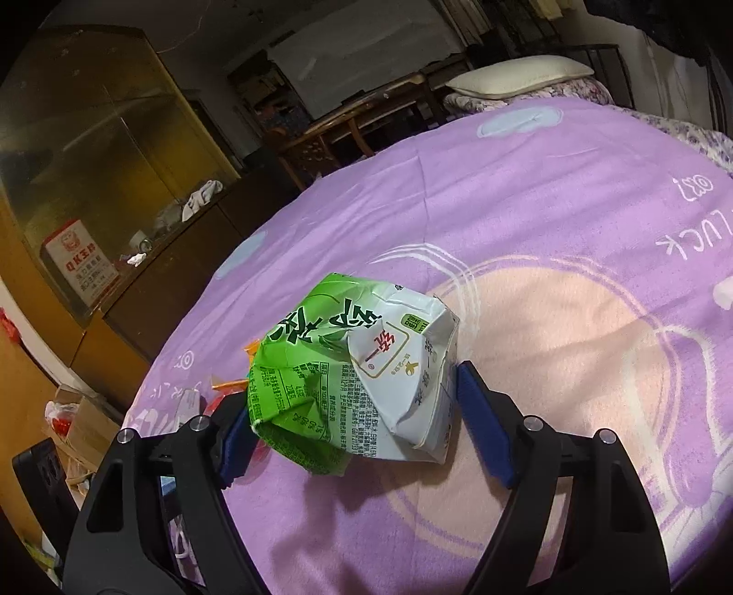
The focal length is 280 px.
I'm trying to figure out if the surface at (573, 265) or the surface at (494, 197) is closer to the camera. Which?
The surface at (573, 265), I think.
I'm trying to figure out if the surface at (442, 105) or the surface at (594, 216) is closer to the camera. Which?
The surface at (594, 216), I think.
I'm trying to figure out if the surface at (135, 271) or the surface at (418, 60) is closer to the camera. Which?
The surface at (135, 271), I think.
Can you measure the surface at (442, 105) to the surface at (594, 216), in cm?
approx 182.7 cm
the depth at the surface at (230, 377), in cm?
That's 23.7 cm.
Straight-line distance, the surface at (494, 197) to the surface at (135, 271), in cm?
Straight line: 69.4 cm.
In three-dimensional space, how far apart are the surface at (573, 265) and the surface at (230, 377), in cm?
About 28.9 cm.
